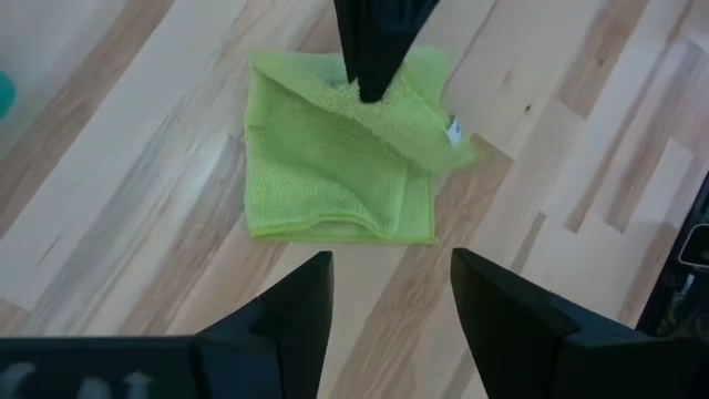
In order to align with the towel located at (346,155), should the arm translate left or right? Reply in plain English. Left, as far as I can tell.
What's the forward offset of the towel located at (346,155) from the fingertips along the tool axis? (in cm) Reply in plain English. 19.3 centimeters from the fingertips.
